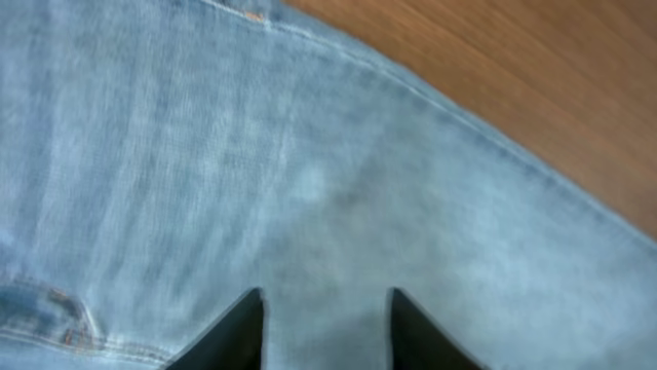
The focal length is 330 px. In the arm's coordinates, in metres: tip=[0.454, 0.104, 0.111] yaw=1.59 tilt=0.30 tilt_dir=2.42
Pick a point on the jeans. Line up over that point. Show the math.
Jeans: at (236, 158)
Going straight down, the gripper lands at: (288, 195)
Error right in the picture ≈ -0.031 m
Error up in the picture ≈ 0.024 m
Picture right, in the arm's axes = (cos(yaw), sin(yaw)) = (cos(1.59), sin(1.59)) = (-0.019, 1.000)
Picture up, in the arm's axes = (-sin(yaw), cos(yaw)) = (-1.000, -0.019)
Move = error right × picture right + error up × picture up = -0.031 × (-0.019, 1.000) + 0.024 × (-1.000, -0.019) = (-0.023, -0.031) m
Goal = tip + move = (0.454, 0.104) + (-0.023, -0.031) = (0.431, 0.073) m
Length of the move = √((-0.023)² + (-0.031)²) = 0.039 m
Lined up before moving (within 0.02 m)? 0.039 ≥ 0.02, so no
